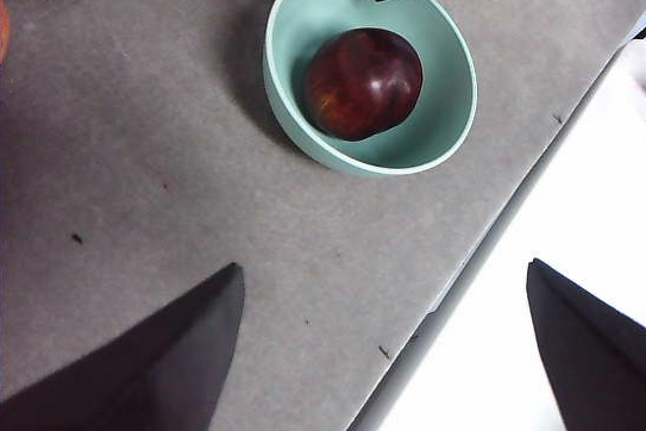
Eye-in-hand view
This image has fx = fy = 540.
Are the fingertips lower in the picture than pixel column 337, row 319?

No.

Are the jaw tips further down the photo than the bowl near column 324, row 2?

Yes.

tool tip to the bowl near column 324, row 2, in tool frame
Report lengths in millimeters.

Go 37 mm to the left, 40 mm up and 210 mm forward.

